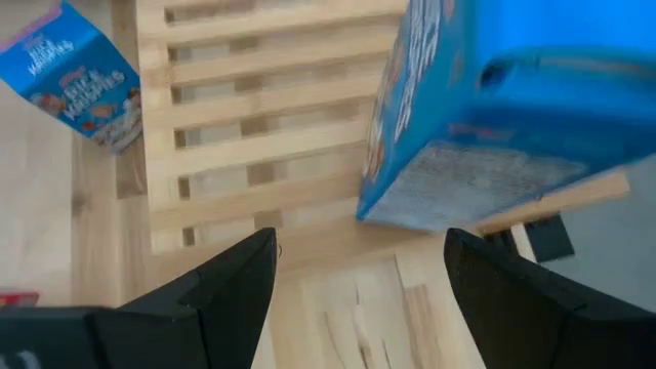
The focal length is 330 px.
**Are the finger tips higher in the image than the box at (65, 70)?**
no

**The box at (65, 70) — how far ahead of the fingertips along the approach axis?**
approx. 16.4 centimeters

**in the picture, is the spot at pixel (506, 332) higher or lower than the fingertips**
lower

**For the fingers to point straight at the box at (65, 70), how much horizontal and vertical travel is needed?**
left 21.1 centimeters, then up 5.2 centimeters

